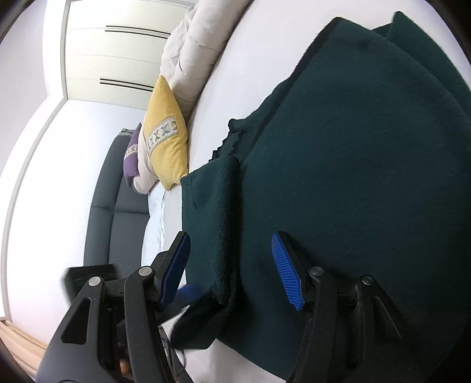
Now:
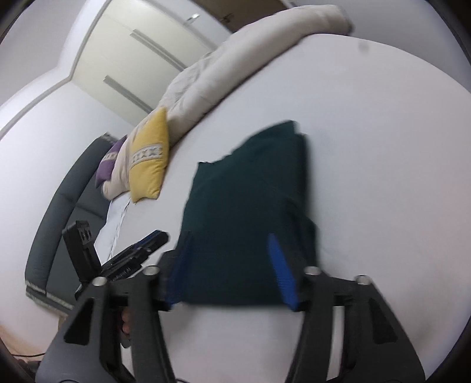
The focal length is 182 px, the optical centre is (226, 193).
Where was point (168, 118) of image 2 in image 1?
[171, 85]
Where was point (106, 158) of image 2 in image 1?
[128, 154]
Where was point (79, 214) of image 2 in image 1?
[120, 218]
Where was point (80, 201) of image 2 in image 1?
[118, 205]
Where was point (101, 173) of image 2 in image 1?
[127, 170]
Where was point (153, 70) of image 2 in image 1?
[146, 51]
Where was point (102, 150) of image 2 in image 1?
[124, 146]
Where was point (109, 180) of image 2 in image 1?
[137, 174]
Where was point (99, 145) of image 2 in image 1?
[120, 143]
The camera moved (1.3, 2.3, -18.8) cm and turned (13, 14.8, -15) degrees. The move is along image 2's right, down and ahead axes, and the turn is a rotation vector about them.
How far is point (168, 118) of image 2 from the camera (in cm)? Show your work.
Match in image 1: (171, 85)
Lens distortion: too large to triangulate
Estimated depth: about 83.4 cm
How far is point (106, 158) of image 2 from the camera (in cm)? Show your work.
Match in image 1: (128, 154)
Lens distortion: too large to triangulate
Estimated depth: about 127.0 cm
